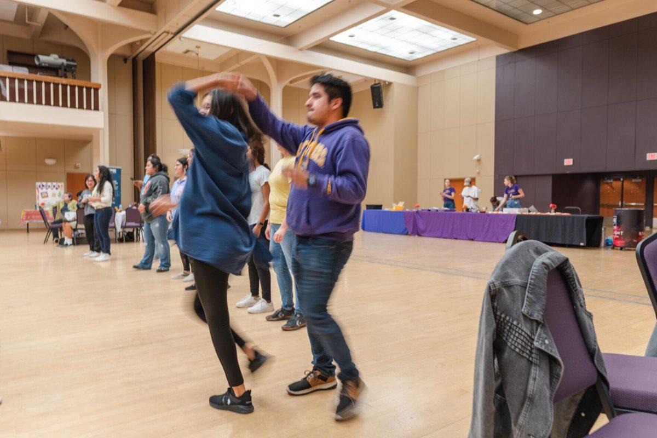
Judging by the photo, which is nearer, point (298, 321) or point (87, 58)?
point (298, 321)

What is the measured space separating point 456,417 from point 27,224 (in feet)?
51.9

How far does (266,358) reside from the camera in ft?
7.22

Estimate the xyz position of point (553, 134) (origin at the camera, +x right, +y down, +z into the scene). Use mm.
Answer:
(6810, -2563, 13531)

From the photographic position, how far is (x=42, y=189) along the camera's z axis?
15.1m

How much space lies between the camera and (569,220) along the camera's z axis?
29.7 feet

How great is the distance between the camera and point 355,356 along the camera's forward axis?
8.66 feet

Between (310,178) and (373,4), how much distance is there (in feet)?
36.3

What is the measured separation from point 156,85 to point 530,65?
12.6 metres

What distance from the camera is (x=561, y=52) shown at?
43.4 ft

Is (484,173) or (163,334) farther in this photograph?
(484,173)

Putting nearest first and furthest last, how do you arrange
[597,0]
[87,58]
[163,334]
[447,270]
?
[163,334], [447,270], [597,0], [87,58]

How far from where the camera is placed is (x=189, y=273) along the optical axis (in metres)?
5.30

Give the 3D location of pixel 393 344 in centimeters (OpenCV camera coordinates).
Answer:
(42, 80, 287)

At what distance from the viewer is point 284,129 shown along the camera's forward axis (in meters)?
2.08

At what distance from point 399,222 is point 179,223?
1110 cm

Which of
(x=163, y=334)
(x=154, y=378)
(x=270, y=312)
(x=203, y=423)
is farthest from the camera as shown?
(x=270, y=312)

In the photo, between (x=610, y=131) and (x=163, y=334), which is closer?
(x=163, y=334)

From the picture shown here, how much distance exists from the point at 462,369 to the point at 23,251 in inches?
350

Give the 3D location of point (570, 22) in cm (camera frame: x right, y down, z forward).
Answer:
(707, -574, 1307)

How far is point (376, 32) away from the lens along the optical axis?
14.0 m

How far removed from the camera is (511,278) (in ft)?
3.44

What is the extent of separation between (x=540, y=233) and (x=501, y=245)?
0.83 metres
